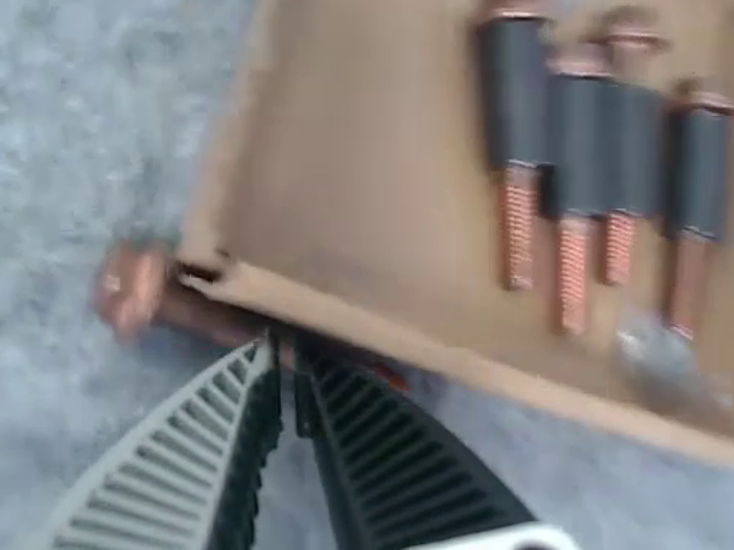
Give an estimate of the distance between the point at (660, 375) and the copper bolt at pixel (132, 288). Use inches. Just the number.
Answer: 5.8
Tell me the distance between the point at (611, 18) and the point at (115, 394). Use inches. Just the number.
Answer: 6.4
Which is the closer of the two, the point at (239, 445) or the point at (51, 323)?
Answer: point at (239, 445)
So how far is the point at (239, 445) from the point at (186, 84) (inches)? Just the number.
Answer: 3.2
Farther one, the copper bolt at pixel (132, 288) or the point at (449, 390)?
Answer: point at (449, 390)
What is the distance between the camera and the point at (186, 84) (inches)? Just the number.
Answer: 5.5
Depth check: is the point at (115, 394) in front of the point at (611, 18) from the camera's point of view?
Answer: Yes.
